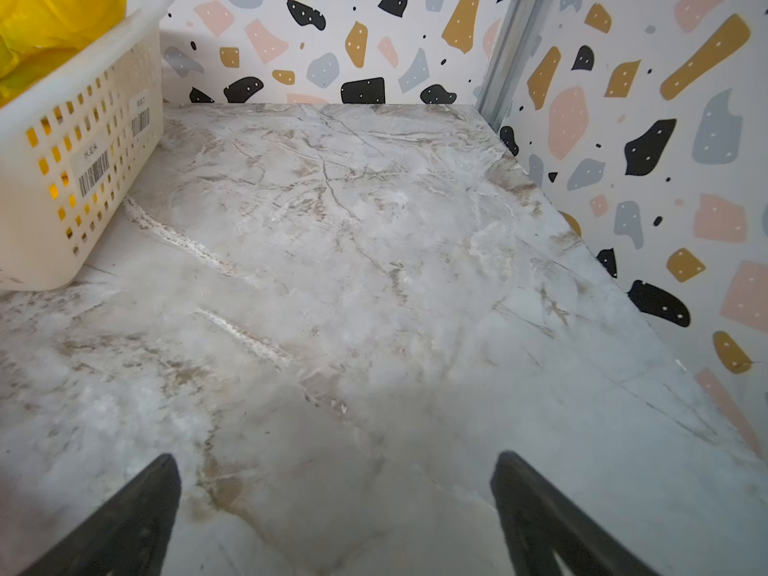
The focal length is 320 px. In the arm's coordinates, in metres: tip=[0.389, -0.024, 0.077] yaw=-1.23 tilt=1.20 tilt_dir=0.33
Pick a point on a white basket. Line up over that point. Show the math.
White basket: pixel (4, 197)
Going straight down, the gripper lands at: (332, 512)
Offset right in the picture ≈ -0.153 m
Offset up in the picture ≈ 0.096 m
Picture right, in the arm's axes = (cos(yaw), sin(yaw)) = (cos(-1.23), sin(-1.23)) = (0.334, -0.942)
Picture up, in the arm's axes = (-sin(yaw), cos(yaw)) = (0.942, 0.334)
Move = offset right * picture right + offset up * picture up = -0.153 * (0.334, -0.942) + 0.096 * (0.942, 0.334) = (0.039, 0.176) m
Goal = tip + move = (0.389, -0.024) + (0.039, 0.176) = (0.428, 0.152) m
Distance to move = sqrt(0.039^2 + 0.176^2) = 0.180 m
Lined up before the move (within 0.02 m)? 0.180 >= 0.02, so no
